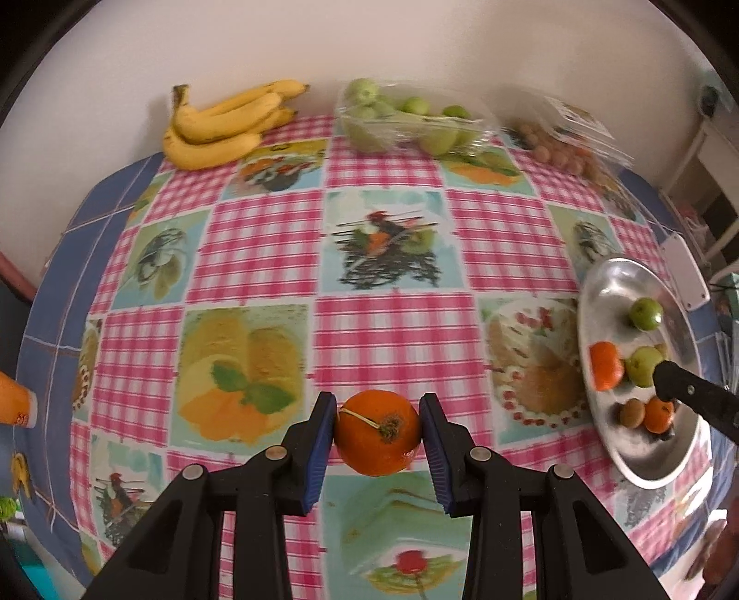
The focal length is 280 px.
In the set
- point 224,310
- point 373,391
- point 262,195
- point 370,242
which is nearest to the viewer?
point 373,391

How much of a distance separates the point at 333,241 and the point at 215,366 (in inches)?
5.51

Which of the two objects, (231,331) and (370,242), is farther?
(370,242)

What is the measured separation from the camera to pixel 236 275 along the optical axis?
22.0 cm

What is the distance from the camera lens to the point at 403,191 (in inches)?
10.07

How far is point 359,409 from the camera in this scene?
0.097 metres

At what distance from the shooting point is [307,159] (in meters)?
0.282

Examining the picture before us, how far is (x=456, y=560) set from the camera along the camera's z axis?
0.134m

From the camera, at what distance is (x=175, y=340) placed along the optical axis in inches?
7.67

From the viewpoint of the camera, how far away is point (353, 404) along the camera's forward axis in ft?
0.327

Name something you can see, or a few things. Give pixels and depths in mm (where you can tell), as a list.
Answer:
- orange cup [14,399]
- orange tangerine [378,433]: 90 mm

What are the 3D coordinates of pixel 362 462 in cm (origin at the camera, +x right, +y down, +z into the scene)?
(-0.4, 4.9, 9.2)

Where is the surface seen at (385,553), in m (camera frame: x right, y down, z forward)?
(0.007, 0.147, 0.138)

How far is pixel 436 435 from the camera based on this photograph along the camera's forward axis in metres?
0.082

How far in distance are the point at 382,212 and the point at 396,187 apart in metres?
0.039

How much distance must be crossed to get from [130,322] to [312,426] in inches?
9.70

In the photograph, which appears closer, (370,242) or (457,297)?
(457,297)

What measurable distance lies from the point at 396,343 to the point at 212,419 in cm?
14.5
